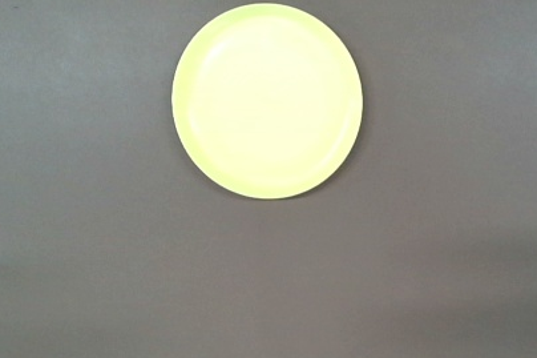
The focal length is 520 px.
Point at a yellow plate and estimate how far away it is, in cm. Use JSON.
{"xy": [267, 95], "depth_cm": 50.9}
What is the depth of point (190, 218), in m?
0.538
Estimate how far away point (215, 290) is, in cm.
55.4
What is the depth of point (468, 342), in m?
0.567
